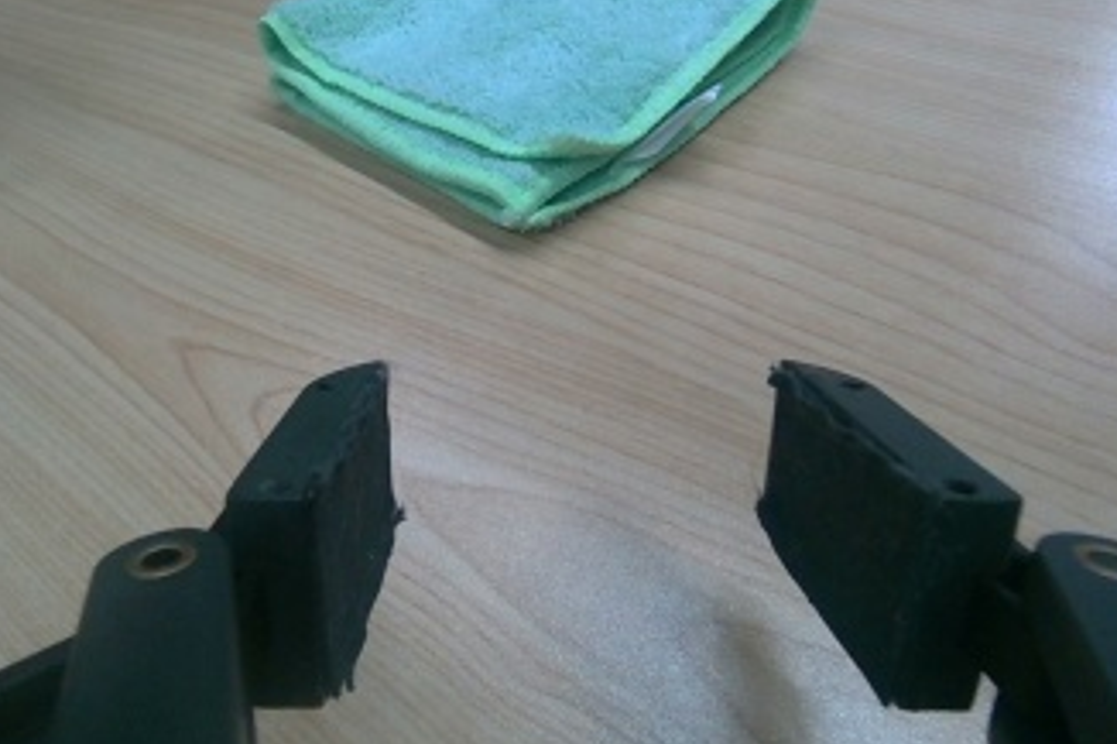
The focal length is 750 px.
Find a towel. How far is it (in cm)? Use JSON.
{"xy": [546, 66], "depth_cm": 20.5}
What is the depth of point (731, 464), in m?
0.139
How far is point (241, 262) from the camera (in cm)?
19.5
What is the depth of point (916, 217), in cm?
17.7
